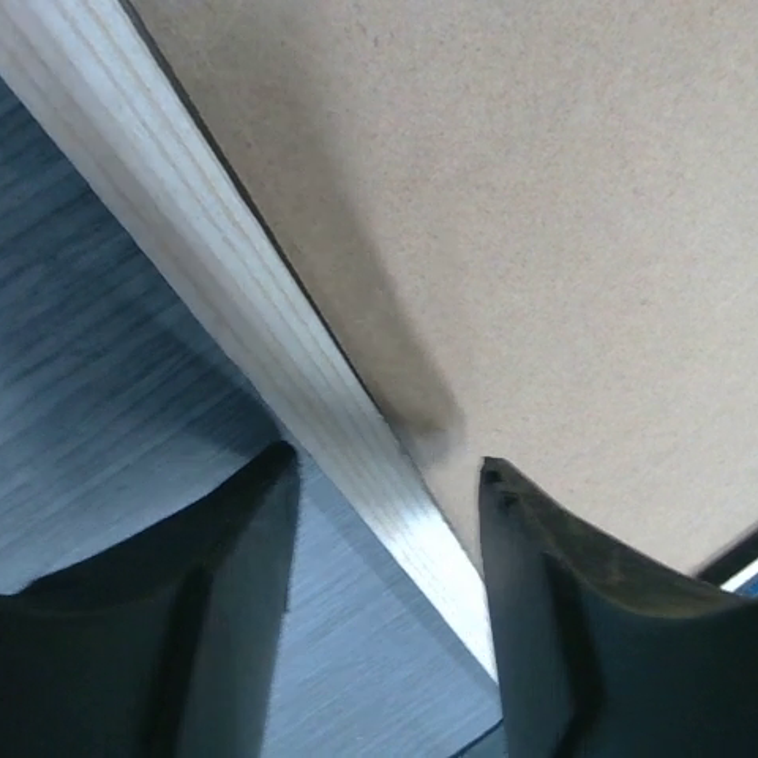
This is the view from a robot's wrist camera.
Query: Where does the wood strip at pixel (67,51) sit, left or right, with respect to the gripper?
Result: left
